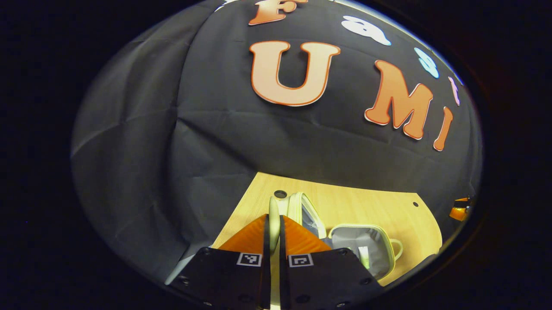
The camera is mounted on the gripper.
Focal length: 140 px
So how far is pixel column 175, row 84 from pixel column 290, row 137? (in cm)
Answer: 67.7
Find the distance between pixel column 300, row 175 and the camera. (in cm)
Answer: 66.7
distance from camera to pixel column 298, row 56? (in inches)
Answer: 14.4
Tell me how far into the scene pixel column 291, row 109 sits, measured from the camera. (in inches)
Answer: 19.6
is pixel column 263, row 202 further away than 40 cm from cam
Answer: yes
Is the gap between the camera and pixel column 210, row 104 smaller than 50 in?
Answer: yes
